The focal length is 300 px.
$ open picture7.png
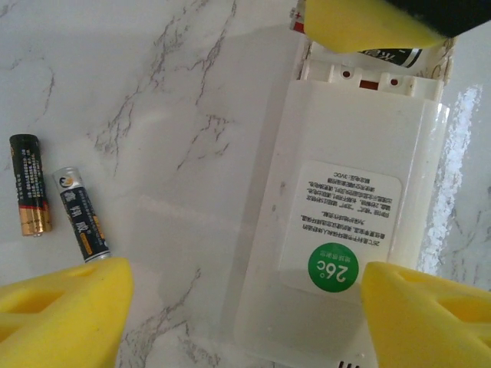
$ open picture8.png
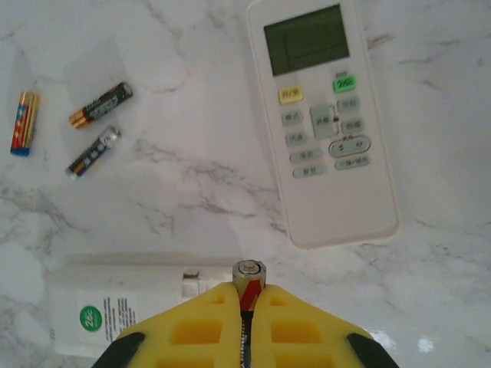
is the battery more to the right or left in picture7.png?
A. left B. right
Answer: A
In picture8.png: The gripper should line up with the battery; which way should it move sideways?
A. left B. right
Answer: A
